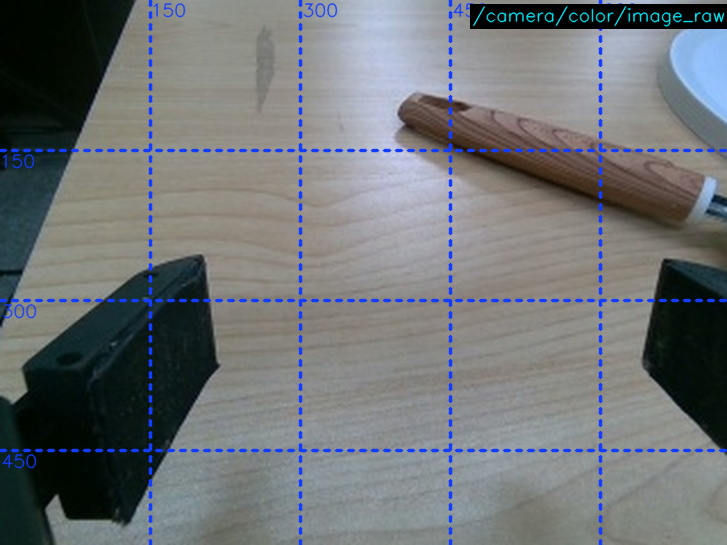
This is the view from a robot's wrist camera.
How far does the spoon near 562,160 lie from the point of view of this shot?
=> The depth is 181 mm.
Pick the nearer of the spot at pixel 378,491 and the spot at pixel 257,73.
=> It's the spot at pixel 378,491.
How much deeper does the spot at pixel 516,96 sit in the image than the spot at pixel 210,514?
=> My estimate is 130 mm.
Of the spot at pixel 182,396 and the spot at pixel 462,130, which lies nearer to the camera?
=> The spot at pixel 182,396, I think.
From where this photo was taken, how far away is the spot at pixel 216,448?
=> Somewhere near 119 mm.
